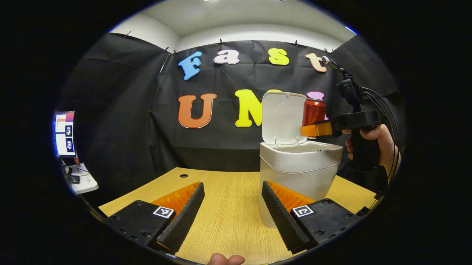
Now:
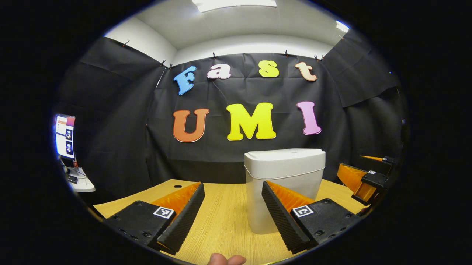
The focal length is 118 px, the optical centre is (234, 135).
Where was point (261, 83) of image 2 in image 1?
[271, 70]
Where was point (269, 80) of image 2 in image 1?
[279, 68]
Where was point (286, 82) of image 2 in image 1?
[296, 71]
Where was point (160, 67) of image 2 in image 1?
[164, 54]
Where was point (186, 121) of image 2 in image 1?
[192, 106]
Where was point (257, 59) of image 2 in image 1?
[266, 46]
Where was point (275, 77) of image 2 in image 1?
[285, 65]
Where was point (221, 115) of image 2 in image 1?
[229, 101]
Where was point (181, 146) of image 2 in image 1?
[187, 132]
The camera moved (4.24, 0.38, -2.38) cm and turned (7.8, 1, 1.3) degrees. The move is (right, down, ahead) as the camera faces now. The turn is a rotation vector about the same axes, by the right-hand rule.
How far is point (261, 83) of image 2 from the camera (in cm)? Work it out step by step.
Match in image 1: (271, 70)
Lens distortion: too large to triangulate
Depth ≈ 82.6 cm
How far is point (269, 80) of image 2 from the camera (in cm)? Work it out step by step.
Match in image 1: (279, 68)
Lens distortion: too large to triangulate
Depth ≈ 82.2 cm
